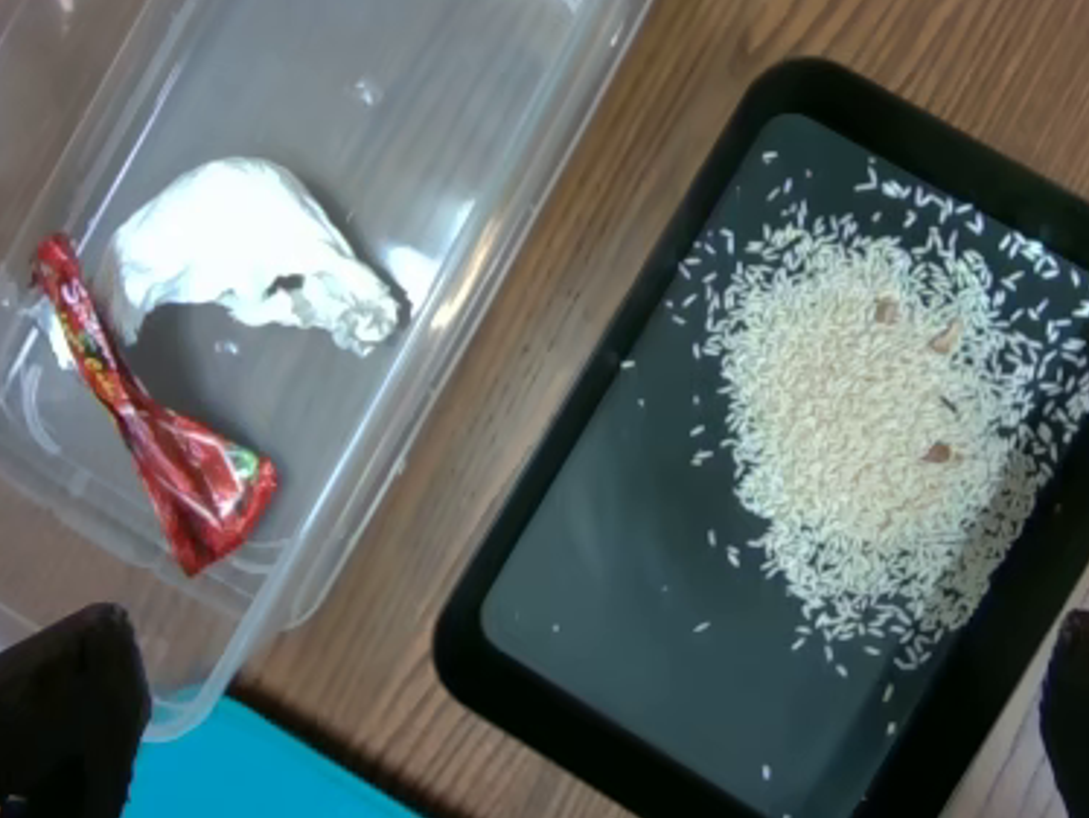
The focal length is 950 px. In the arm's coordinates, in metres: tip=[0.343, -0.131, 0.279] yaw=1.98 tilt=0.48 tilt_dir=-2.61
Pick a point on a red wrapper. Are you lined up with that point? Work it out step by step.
Red wrapper: pixel (211, 478)
Where the gripper would land: (635, 434)
Gap right in the image ≈ -0.169 m
Gap up in the image ≈ -0.019 m
Image right, in the arm's axes = (cos(yaw), sin(yaw)) = (cos(1.98), sin(1.98)) = (-0.398, 0.917)
Image up, in the arm's axes = (-sin(yaw), cos(yaw)) = (-0.917, -0.398)
Move = gap right · image right + gap up · image up = -0.169 · (-0.398, 0.917) + (-0.019) · (-0.917, -0.398) = (0.085, -0.147) m
Goal = tip + move = (0.343, -0.131) + (0.085, -0.147) = (0.428, -0.278) m
Length of the move = √(0.085² + (-0.147)²) = 0.170 m
Lined up (within 0.02 m)? 0.170 ≥ 0.02, so no
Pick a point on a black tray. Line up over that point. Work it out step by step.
Black tray: pixel (749, 743)
Where the gripper would land: (635, 434)
Gap right in the image ≈ 0.046 m
Gap up in the image ≈ -0.122 m
Image right, in the arm's axes = (cos(yaw), sin(yaw)) = (cos(1.98), sin(1.98)) = (-0.398, 0.917)
Image up, in the arm's axes = (-sin(yaw), cos(yaw)) = (-0.917, -0.398)
Move = gap right · image right + gap up · image up = 0.046 · (-0.398, 0.917) + (-0.122) · (-0.917, -0.398) = (0.094, 0.091) m
Goal = tip + move = (0.343, -0.131) + (0.094, 0.091) = (0.437, -0.040) m
Length of the move = √(0.094² + 0.091²) = 0.131 m
Lined up before moving (within 0.02 m)? 0.131 ≥ 0.02, so no
